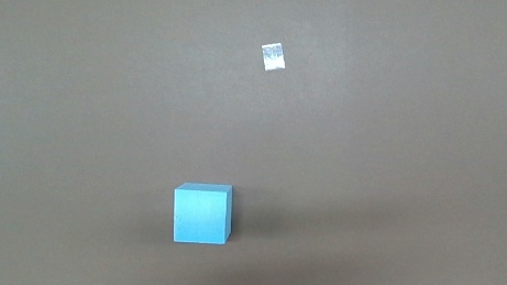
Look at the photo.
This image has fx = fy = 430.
* **the blue block est. width (cm):** 6.2
* **camera range to the blue block (cm):** 47.8
